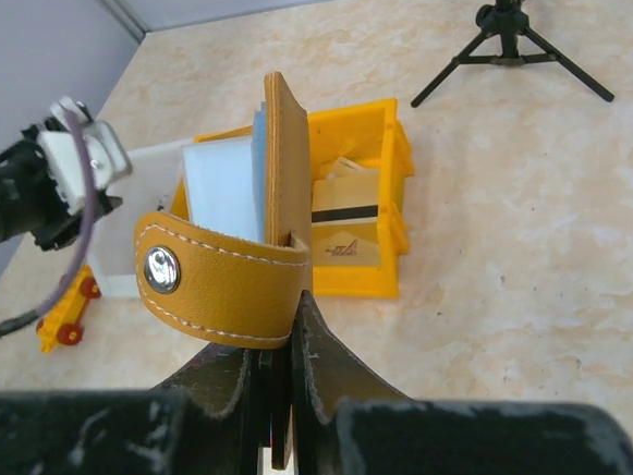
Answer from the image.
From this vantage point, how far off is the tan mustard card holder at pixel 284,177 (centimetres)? Roughly 11.8 centimetres from the viewpoint.
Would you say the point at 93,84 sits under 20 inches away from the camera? no
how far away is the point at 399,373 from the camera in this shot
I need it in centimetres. I'd estimate 40.3 centimetres.
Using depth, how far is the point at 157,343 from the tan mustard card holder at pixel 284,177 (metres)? My estimate is 0.464 metres.
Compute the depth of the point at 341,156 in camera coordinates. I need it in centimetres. It's about 52.0 centimetres away.
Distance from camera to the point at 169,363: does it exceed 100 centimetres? no
